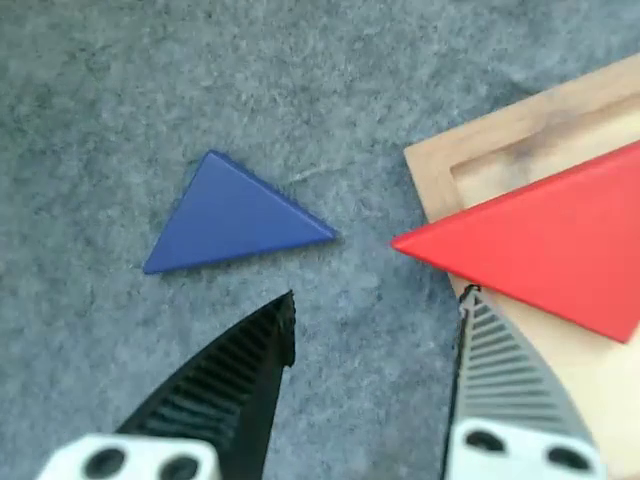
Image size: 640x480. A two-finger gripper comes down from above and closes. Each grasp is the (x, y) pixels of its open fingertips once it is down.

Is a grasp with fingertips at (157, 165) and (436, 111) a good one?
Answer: No

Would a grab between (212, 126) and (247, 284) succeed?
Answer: Yes

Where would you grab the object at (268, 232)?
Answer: [[214, 118], [250, 290]]

